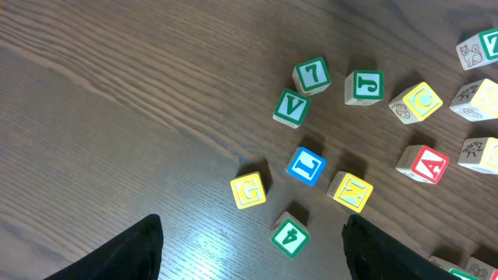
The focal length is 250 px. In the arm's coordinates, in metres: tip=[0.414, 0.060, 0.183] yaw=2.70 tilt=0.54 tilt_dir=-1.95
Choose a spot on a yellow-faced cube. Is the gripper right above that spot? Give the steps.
Yellow-faced cube: pixel (247, 190)
Where the gripper would land: (255, 187)
Error right in the image ≈ -0.008 m
Error up in the image ≈ -0.003 m
Image right, in the arm's axes = (cos(yaw), sin(yaw)) = (cos(2.70), sin(2.70)) = (-0.904, 0.427)
Image up, in the arm's axes = (-sin(yaw), cos(yaw)) = (-0.427, -0.904)
Move = error right · image right + error up · image up = -0.008 · (-0.904, 0.427) + (-0.003) · (-0.427, -0.904) = (0.009, -0.001) m
Goal = tip + move = (0.414, 0.060) + (0.009, -0.001) = (0.423, 0.059) m
Length of the move = √(0.009² + (-0.001)²) = 0.009 m
Lined up (within 0.02 m)? 0.009 < 0.02, so yes
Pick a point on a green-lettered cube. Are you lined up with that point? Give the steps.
Green-lettered cube: pixel (363, 84)
Where the gripper would land: (255, 187)
Error right in the image ≈ 0.108 m
Error up in the image ≈ 0.105 m
Image right, in the arm's axes = (cos(yaw), sin(yaw)) = (cos(2.70), sin(2.70)) = (-0.904, 0.427)
Image up, in the arm's axes = (-sin(yaw), cos(yaw)) = (-0.427, -0.904)
Move = error right · image right + error up · image up = 0.108 · (-0.904, 0.427) + 0.105 · (-0.427, -0.904) = (-0.142, -0.049) m
Goal = tip + move = (0.414, 0.060) + (-0.142, -0.049) = (0.272, 0.011) m
Length of the move = √((-0.142)² + (-0.049)²) = 0.150 m
Lined up (within 0.02 m)? 0.150 ≥ 0.02, so no
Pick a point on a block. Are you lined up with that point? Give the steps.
Block: pixel (417, 102)
Where the gripper would land: (255, 187)
Error right in the image ≈ 0.161 m
Error up in the image ≈ 0.087 m
Image right, in the arm's axes = (cos(yaw), sin(yaw)) = (cos(2.70), sin(2.70)) = (-0.904, 0.427)
Image up, in the arm's axes = (-sin(yaw), cos(yaw)) = (-0.427, -0.904)
Move = error right · image right + error up · image up = 0.161 · (-0.904, 0.427) + 0.087 · (-0.427, -0.904) = (-0.183, -0.010) m
Goal = tip + move = (0.414, 0.060) + (-0.183, -0.010) = (0.231, 0.050) m
Length of the move = √((-0.183)² + (-0.010)²) = 0.183 m
Lined up (within 0.02 m)? 0.183 ≥ 0.02, so no
